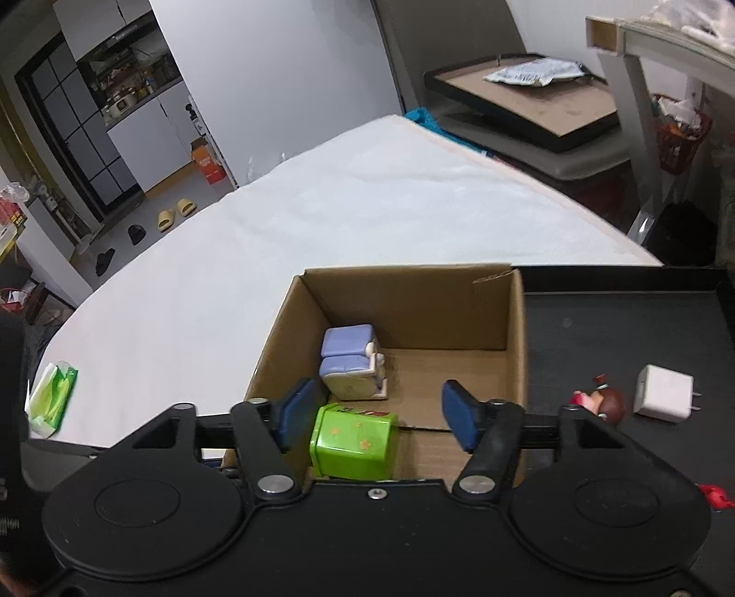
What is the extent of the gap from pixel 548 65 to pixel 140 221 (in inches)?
92.63

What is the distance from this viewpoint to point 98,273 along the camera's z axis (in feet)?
5.261

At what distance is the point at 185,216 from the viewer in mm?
1638

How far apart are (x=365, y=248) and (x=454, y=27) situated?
2.115 ft

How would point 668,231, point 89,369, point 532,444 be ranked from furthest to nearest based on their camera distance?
1. point 668,231
2. point 89,369
3. point 532,444

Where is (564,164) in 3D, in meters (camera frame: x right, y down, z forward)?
(0.274, -0.204, 0.421)

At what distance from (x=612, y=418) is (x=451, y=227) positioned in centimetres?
25.5

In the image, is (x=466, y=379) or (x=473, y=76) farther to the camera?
(x=473, y=76)

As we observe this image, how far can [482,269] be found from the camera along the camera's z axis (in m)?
0.191

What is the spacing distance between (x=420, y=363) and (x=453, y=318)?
0.170 ft

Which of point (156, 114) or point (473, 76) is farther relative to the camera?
point (156, 114)

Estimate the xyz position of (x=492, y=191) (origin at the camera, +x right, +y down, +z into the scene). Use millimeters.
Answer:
(138, -135, 383)

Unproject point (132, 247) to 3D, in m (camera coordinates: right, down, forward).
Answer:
(-1.476, -0.333, 1.656)

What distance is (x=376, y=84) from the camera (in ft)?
4.407

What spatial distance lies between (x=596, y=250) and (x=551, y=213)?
7.1 cm

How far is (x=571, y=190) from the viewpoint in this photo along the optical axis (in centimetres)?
42.2

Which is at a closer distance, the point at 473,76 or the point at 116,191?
the point at 473,76

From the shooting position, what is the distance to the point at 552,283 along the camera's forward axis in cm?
26.5

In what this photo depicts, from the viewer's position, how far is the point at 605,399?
184 millimetres

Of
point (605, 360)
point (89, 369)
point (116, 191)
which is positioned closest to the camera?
point (605, 360)

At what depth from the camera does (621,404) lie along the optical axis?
178 millimetres

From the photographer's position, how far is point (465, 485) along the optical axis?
56 millimetres

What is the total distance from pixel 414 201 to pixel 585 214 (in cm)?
20.6
